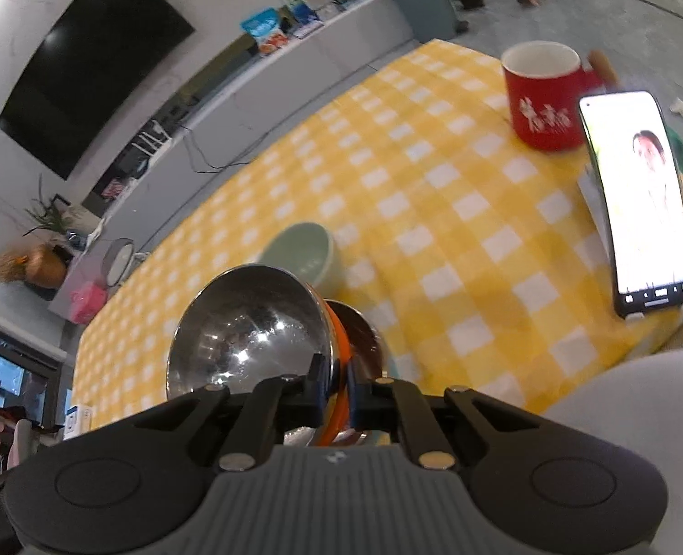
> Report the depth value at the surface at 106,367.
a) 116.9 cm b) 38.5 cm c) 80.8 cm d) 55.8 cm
d)
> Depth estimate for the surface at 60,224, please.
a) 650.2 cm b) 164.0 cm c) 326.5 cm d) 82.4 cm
b)
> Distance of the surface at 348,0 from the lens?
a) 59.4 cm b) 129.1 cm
b)
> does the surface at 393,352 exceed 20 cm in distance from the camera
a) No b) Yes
b)
